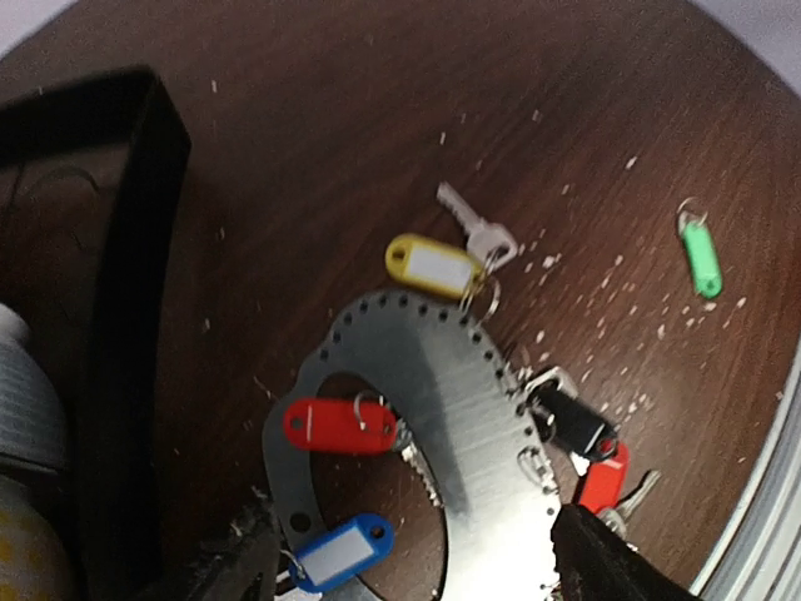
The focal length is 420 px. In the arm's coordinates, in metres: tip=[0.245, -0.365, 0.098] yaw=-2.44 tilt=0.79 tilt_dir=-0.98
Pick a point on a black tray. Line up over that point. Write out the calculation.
Black tray: at (138, 251)
Going straight down, the gripper lands at: (398, 499)
Gap right in the picture ≈ -0.106 m
Gap up in the picture ≈ 0.087 m
Picture right, in the arm's axes = (cos(yaw), sin(yaw)) = (cos(-2.44), sin(-2.44)) = (-0.764, -0.645)
Picture up, in the arm's axes = (-sin(yaw), cos(yaw)) = (0.645, -0.764)
Move = gap right × picture right + gap up × picture up = -0.106 × (-0.764, -0.645) + 0.087 × (0.645, -0.764) = (0.137, 0.002) m
Goal = tip + move = (0.245, -0.365) + (0.137, 0.002) = (0.382, -0.363) m
Distance to move = √(0.137² + 0.002²) = 0.137 m
Lined up to begin with (within 0.02 m)? 0.137 ≥ 0.02, so no
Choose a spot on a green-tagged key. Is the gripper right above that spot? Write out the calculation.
Green-tagged key: at (704, 257)
Going straight down, the gripper lands at: (398, 499)
Gap right in the picture ≈ 0.185 m
Gap up in the picture ≈ 0.123 m
Picture right, in the arm's axes = (cos(yaw), sin(yaw)) = (cos(-2.44), sin(-2.44)) = (-0.764, -0.645)
Picture up, in the arm's axes = (-sin(yaw), cos(yaw)) = (0.645, -0.764)
Move = gap right × picture right + gap up × picture up = 0.185 × (-0.764, -0.645) + 0.123 × (0.645, -0.764) = (-0.062, -0.213) m
Goal = tip + move = (0.245, -0.365) + (-0.062, -0.213) = (0.183, -0.578) m
Distance to move = √((-0.062)² + (-0.213)²) = 0.222 m
Lined up (within 0.02 m)? 0.222 ≥ 0.02, so no
